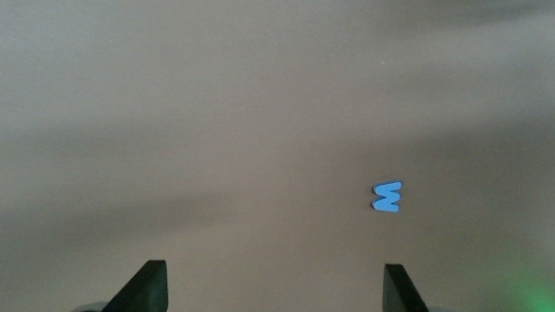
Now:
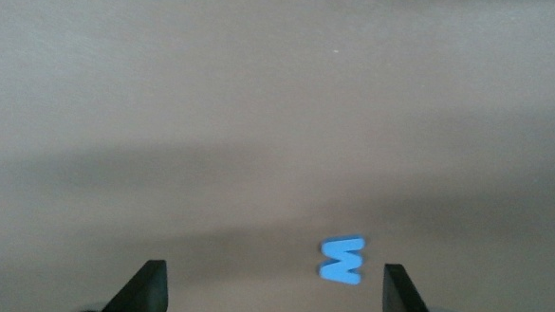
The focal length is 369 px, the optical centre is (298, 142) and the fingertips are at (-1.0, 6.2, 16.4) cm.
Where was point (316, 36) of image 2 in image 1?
[366, 54]
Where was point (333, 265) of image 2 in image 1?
[381, 200]
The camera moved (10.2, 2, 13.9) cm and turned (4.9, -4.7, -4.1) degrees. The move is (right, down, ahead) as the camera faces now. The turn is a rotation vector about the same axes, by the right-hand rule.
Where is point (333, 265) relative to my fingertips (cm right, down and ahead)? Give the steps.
In image 1: (381, 200)
Lens distortion: small
Corrected for the turn = (381, 200) rotated by (-4.9, 4.7, 4.1) degrees = (410, 242)
Parallax in x = 410 − 333 = 77 px
Pixels from centre = 410 − 298 = 112 px
Depth = (focal length × move right − pixels from centre × move ahead) / parallax = (369 × 10.2 − 112 × 13.9) / 77 = (3763.8 − 1556.8) / 77 = 2207 / 77 = 28.7 cm
Right of the camera = (x − centre x) × depth / focal length = (333 − 298) × 28.7 / 369 = 2.7 cm
Down from the camera = (y − centre y) × depth / focal length = (265 − 142) × 28.7 / 369 = 9.6 cm
From the fingertips = (right, down, depth) − fingertips = (2.7, 9.6, 28.7) − (-1.0, 6.2, 16.4) = (3.7, 3.4, 12.3) cm
Would the fingertips close on that exact spot? no
